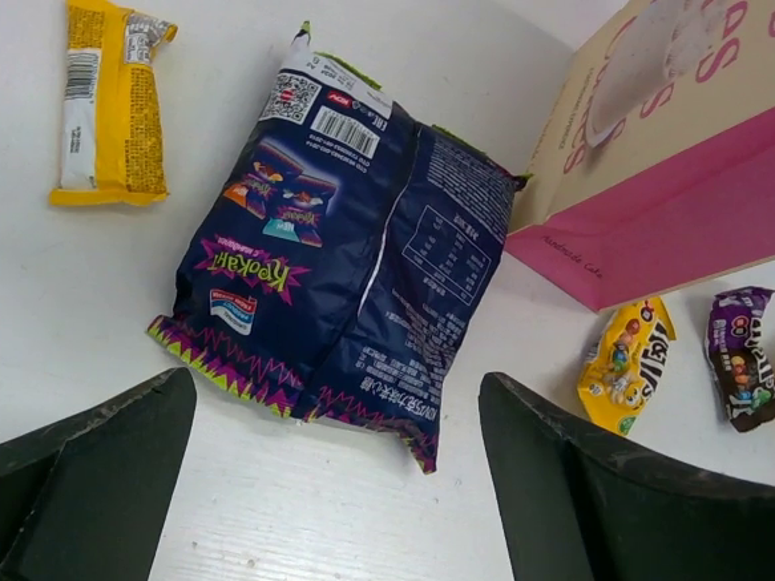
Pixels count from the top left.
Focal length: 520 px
Does the yellow packet at (110, 126) lie on the left-hand or right-hand side of the gripper?
=> left
After going 9.1 cm forward, am I still short of the bag at (338, 266)? (yes/no)
=> Yes
Within 3 cm, is the end effector aimed at the bag at (338, 266)? (yes/no)
=> No
